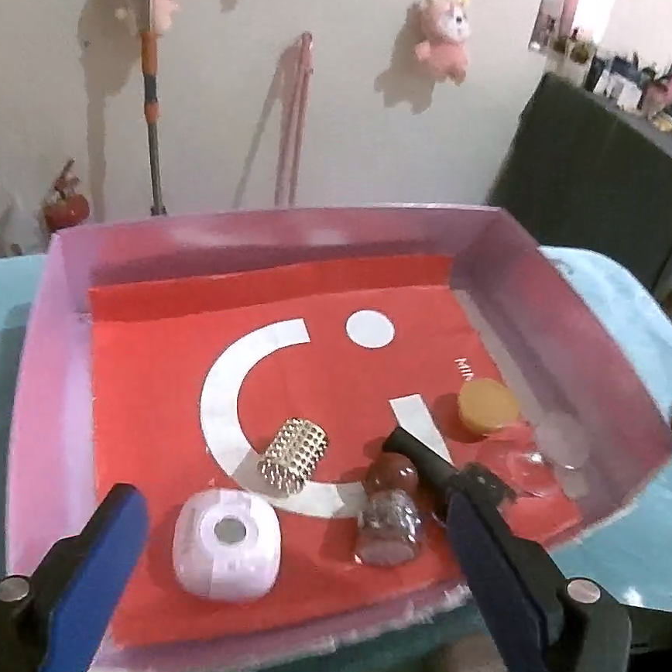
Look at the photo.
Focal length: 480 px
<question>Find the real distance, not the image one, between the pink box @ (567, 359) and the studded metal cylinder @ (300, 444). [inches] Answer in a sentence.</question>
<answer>Between the pink box @ (567, 359) and the studded metal cylinder @ (300, 444), the distance is 7.5 inches.</answer>
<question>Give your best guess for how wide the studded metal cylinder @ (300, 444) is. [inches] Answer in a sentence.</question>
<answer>The estimated width of the studded metal cylinder @ (300, 444) is 0.9 inches.</answer>
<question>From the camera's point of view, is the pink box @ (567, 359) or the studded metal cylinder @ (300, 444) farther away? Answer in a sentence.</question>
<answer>Of the studded metal cylinder @ (300, 444) and the pink box @ (567, 359), the one with the larger depth is the pink box.</answer>
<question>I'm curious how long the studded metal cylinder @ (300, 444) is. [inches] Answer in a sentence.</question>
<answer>The estimated length of the studded metal cylinder @ (300, 444) is 1.5 inches.</answer>
